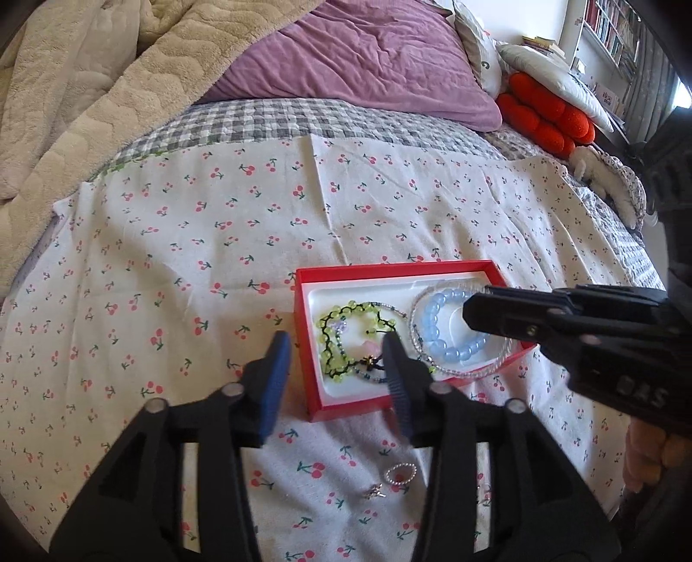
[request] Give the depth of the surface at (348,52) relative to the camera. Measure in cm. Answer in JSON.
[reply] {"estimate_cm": 42.6}
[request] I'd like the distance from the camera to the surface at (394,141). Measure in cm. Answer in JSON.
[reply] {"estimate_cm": 36.3}
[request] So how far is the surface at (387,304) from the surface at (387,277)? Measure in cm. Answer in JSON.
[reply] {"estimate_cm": 2.2}
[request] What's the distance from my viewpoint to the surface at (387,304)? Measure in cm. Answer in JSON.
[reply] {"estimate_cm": 18.9}
